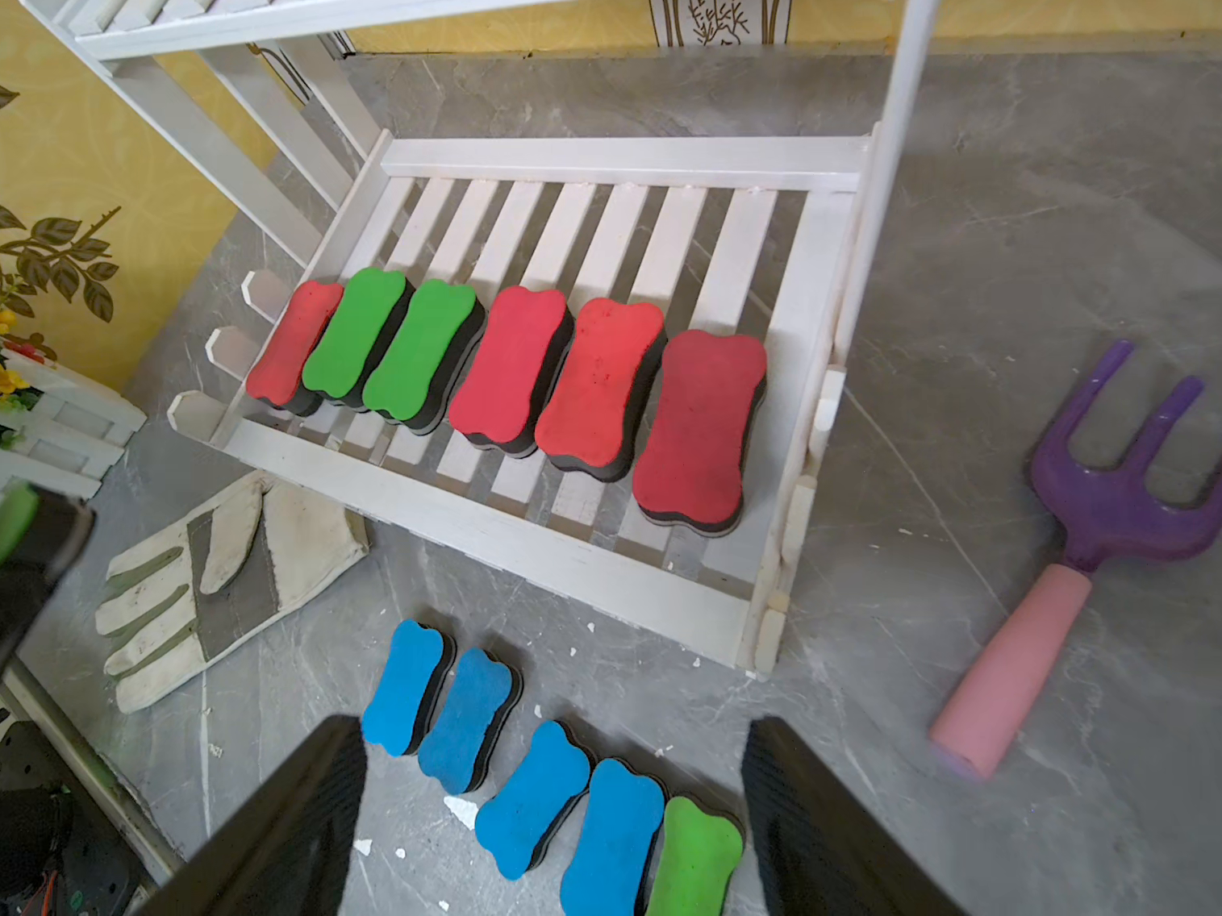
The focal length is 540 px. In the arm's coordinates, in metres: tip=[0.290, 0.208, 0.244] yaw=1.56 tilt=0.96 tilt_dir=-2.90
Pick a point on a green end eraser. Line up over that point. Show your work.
Green end eraser: pixel (373, 306)
Spot straight below the gripper: (692, 733)
Offset right in the picture: about -0.127 m
Offset up in the picture: about 0.185 m
Picture right, in the arm's axes = (cos(yaw), sin(yaw)) = (cos(1.56), sin(1.56)) = (0.011, 1.000)
Picture up, in the arm's axes = (-sin(yaw), cos(yaw)) = (-1.000, 0.011)
Move = offset right * picture right + offset up * picture up = -0.127 * (0.011, 1.000) + 0.185 * (-1.000, 0.011) = (-0.186, -0.125) m
Goal = tip + move = (0.290, 0.208) + (-0.186, -0.125) = (0.104, 0.083) m
Length of the move = sqrt((-0.186)^2 + (-0.125)^2) = 0.224 m
Lined up before moving (within 0.02 m)? 0.224 >= 0.02, so no
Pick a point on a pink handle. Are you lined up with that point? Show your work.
Pink handle: pixel (981, 719)
Spot straight below the gripper: (692, 733)
Offset right in the picture: about 0.129 m
Offset up in the picture: about 0.007 m
Picture right, in the arm's axes = (cos(yaw), sin(yaw)) = (cos(1.56), sin(1.56)) = (0.011, 1.000)
Picture up, in the arm's axes = (-sin(yaw), cos(yaw)) = (-1.000, 0.011)
Move = offset right * picture right + offset up * picture up = 0.129 * (0.011, 1.000) + 0.007 * (-1.000, 0.011) = (-0.006, 0.129) m
Goal = tip + move = (0.290, 0.208) + (-0.006, 0.129) = (0.284, 0.337) m
Length of the move = sqrt((-0.006)^2 + 0.129^2) = 0.129 m
Lined up (within 0.02 m)? 0.129 >= 0.02, so no
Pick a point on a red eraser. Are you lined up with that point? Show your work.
Red eraser: pixel (712, 369)
Spot straight below the gripper: (692, 733)
Offset right in the picture: about 0.036 m
Offset up in the picture: about 0.117 m
Picture right, in the arm's axes = (cos(yaw), sin(yaw)) = (cos(1.56), sin(1.56)) = (0.011, 1.000)
Picture up, in the arm's axes = (-sin(yaw), cos(yaw)) = (-1.000, 0.011)
Move = offset right * picture right + offset up * picture up = 0.036 * (0.011, 1.000) + 0.117 * (-1.000, 0.011) = (-0.117, 0.037) m
Goal = tip + move = (0.290, 0.208) + (-0.117, 0.037) = (0.173, 0.245) m
Length of the move = sqrt((-0.117)^2 + 0.037^2) = 0.123 m
Lined up (within 0.02 m)? 0.123 >= 0.02, so no
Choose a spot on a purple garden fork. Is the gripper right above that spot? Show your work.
Purple garden fork: pixel (1115, 521)
Spot straight below the gripper: (692, 733)
Offset right in the picture: about 0.210 m
Offset up in the picture: about 0.088 m
Picture right, in the arm's axes = (cos(yaw), sin(yaw)) = (cos(1.56), sin(1.56)) = (0.011, 1.000)
Picture up, in the arm's axes = (-sin(yaw), cos(yaw)) = (-1.000, 0.011)
Move = offset right * picture right + offset up * picture up = 0.210 * (0.011, 1.000) + 0.088 * (-1.000, 0.011) = (-0.086, 0.211) m
Goal = tip + move = (0.290, 0.208) + (-0.086, 0.211) = (0.204, 0.419) m
Length of the move = sqrt((-0.086)^2 + 0.211^2) = 0.228 m
Lined up (within 0.02 m)? 0.228 >= 0.02, so no
